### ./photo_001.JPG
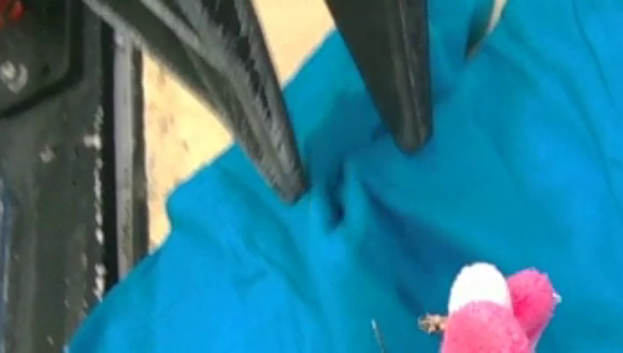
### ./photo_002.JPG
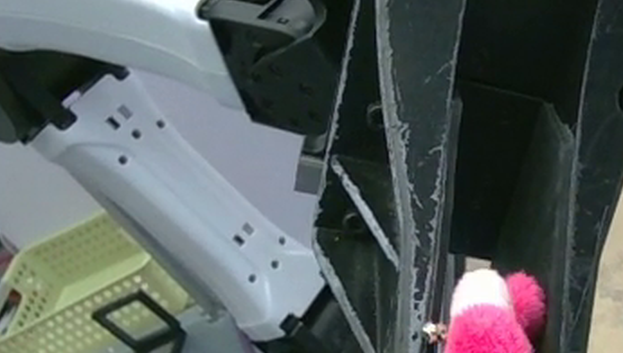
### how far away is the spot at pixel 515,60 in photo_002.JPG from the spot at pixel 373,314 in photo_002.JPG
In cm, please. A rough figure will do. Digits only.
7

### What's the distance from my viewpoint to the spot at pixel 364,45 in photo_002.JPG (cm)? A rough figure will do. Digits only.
19

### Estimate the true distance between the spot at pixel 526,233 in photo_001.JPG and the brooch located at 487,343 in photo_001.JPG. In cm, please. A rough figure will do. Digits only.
13

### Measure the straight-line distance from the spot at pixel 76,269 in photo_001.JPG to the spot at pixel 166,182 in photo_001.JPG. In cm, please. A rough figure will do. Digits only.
6

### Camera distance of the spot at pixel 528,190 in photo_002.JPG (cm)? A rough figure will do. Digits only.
19

